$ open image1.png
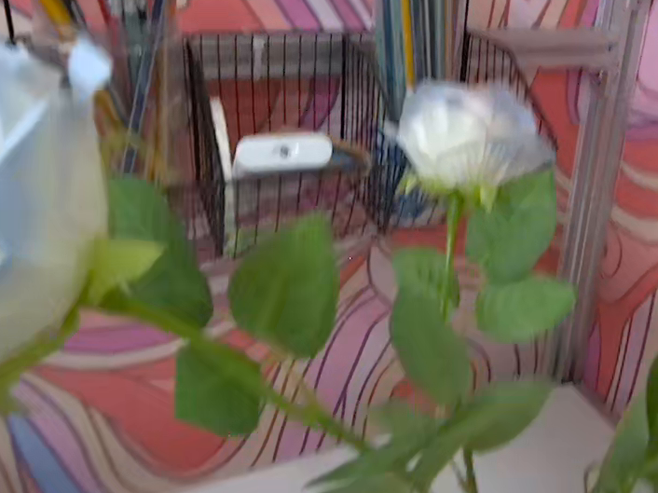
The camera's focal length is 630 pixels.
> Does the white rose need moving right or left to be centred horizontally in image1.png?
Left.
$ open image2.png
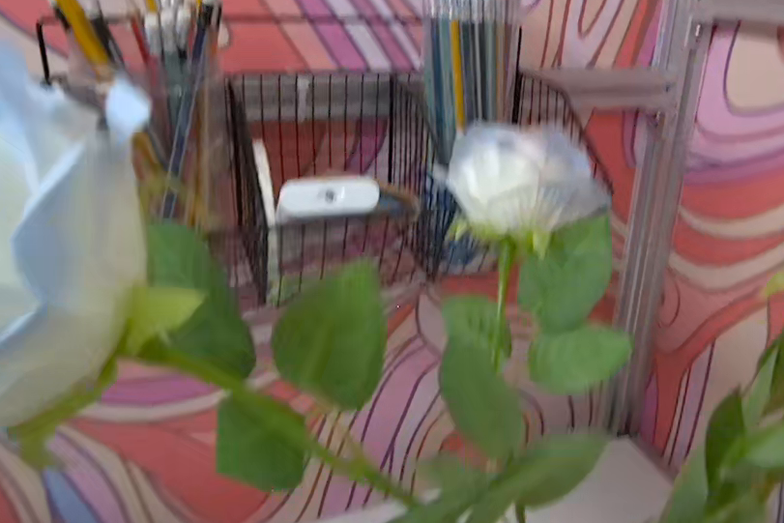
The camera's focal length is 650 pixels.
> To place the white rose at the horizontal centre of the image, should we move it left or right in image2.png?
Left.
